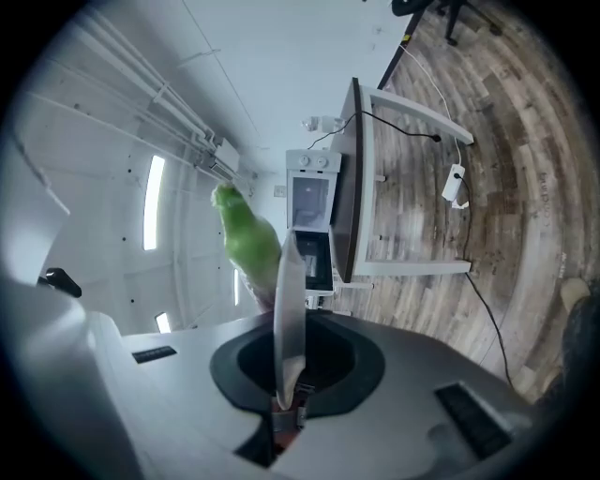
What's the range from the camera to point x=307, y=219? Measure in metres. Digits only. 0.78
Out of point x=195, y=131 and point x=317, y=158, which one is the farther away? point x=195, y=131
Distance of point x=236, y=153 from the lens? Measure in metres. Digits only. 3.20
